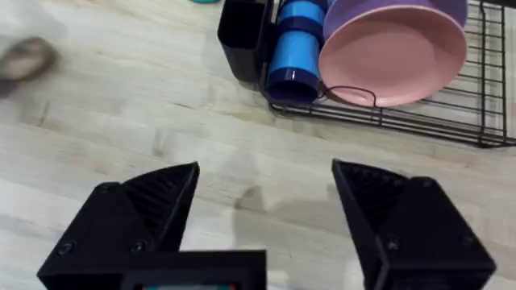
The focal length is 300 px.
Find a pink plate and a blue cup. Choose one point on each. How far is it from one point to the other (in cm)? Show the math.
Pink plate: at (393, 53), depth ≈ 38.7 cm
Blue cup: at (293, 80), depth ≈ 38.9 cm
Difference across the image ≈ 13.5 cm
Depth difference = 38.9 - 38.7 = 0.2 cm
Distance = √(difference across the image² + depth difference²) = √(13.5² + 0.2²) = 13.5 cm
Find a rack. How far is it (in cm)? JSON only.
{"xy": [461, 115], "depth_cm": 47.5}
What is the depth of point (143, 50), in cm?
50.4
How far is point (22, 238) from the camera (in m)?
0.432
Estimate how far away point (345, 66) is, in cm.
41.6
